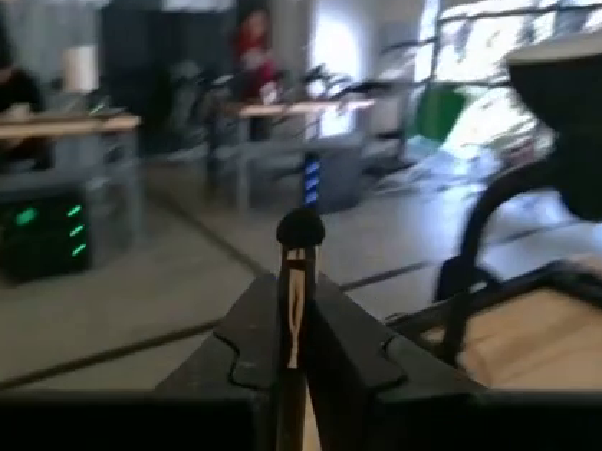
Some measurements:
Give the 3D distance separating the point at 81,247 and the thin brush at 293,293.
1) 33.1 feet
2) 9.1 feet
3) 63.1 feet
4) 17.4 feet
2
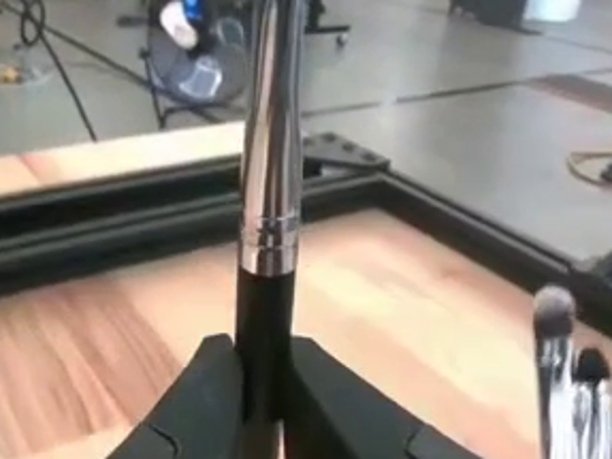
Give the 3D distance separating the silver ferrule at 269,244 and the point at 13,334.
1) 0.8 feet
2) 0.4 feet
1
